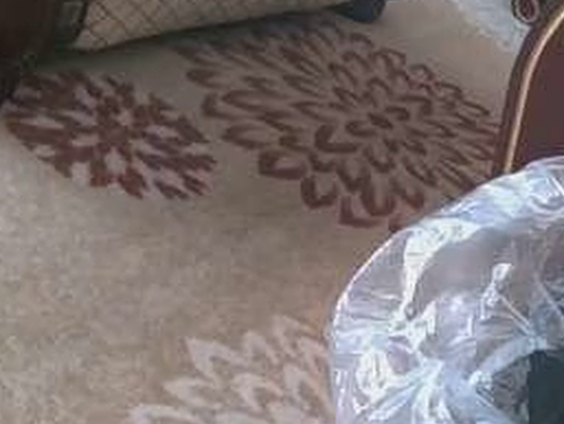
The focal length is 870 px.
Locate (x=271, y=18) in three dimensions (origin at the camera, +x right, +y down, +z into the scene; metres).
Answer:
(-0.012, -0.287, 1.356)

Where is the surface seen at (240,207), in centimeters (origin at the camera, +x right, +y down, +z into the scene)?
(-4.2, -0.3, 93.3)

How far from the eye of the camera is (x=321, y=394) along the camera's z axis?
74.8 centimetres

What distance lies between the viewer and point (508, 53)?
1.73 m

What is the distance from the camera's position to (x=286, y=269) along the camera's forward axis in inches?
34.57

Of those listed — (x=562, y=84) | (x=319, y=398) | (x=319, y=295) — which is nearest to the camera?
(x=562, y=84)

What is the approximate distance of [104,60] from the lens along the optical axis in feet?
3.47

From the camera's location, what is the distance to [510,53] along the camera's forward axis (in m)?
1.73

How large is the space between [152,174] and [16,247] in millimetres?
194

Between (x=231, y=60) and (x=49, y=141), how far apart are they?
36.4cm

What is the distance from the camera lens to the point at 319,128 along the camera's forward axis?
1.15 metres

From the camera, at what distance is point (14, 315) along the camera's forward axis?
697mm

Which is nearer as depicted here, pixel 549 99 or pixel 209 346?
pixel 549 99

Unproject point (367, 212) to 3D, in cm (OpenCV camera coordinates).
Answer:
(10.2, 0.1, 102.8)

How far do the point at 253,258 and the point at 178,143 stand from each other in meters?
0.18

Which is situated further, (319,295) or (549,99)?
(319,295)

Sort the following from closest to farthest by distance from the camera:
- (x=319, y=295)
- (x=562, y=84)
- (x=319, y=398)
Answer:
(x=562, y=84)
(x=319, y=398)
(x=319, y=295)

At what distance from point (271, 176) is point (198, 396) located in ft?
1.19

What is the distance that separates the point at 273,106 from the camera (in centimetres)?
114.3

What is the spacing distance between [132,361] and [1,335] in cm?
9.8

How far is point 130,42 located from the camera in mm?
1115

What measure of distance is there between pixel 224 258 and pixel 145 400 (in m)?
0.21
